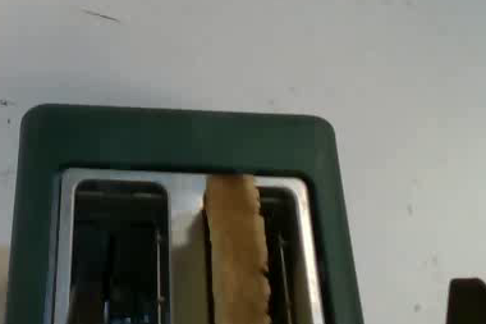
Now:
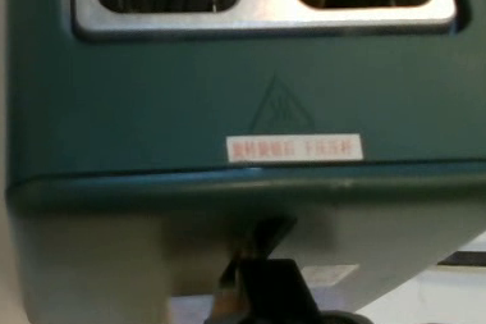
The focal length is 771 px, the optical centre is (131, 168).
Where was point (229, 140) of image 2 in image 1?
out of view
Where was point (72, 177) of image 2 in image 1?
out of view
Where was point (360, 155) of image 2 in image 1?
out of view
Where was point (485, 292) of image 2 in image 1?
out of view
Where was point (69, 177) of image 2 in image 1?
out of view
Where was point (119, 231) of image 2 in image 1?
out of view
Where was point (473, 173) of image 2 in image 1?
out of view
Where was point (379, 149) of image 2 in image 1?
out of view
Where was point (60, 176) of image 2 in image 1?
out of view
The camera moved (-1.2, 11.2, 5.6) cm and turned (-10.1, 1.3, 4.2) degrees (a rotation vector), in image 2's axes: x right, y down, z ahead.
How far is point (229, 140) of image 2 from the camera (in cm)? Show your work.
In image 1: out of view, so can't triangulate
Estimated depth ~ 17.4 cm
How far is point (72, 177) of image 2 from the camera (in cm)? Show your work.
In image 1: out of view, so can't triangulate
Estimated depth ~ 17.1 cm
